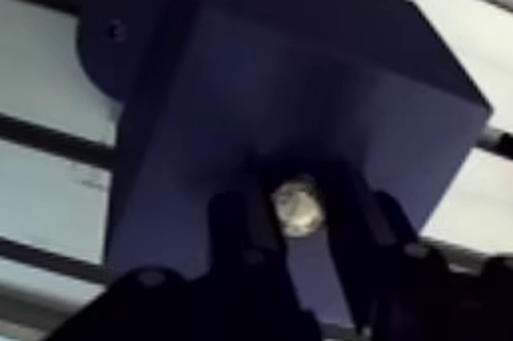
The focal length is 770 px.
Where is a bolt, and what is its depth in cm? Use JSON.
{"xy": [298, 206], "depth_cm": 17.3}
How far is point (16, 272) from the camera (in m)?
0.284
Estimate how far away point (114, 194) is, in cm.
19.9
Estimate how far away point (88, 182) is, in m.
0.265
